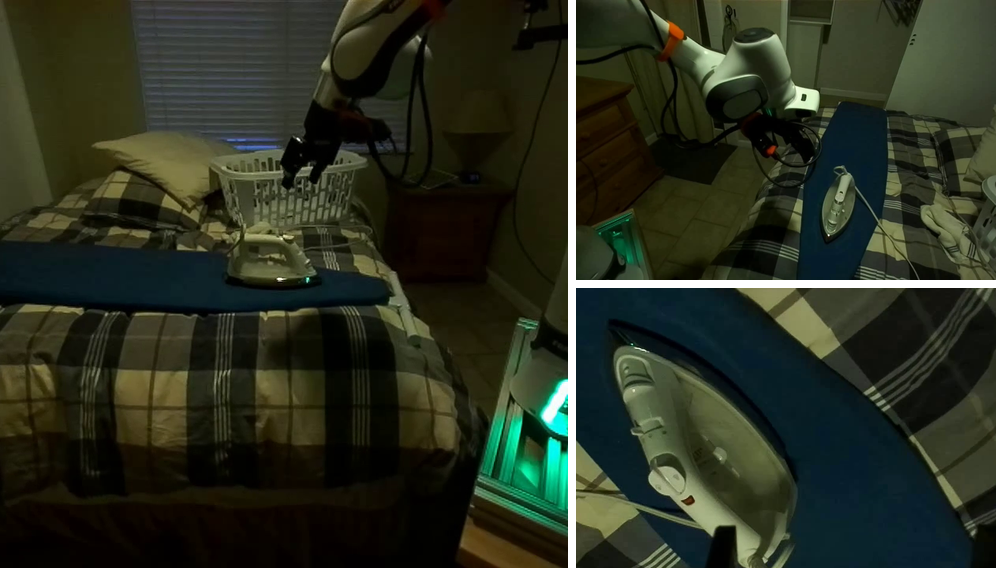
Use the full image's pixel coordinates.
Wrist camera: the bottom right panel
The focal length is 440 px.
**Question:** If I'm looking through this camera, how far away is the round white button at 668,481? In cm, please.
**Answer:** Approximately 35.8 centimeters.

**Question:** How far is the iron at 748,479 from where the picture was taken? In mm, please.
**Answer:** 460 millimeters or so.

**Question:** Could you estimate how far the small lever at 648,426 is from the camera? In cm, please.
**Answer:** The camera is 36.7 centimeters from the small lever at 648,426.

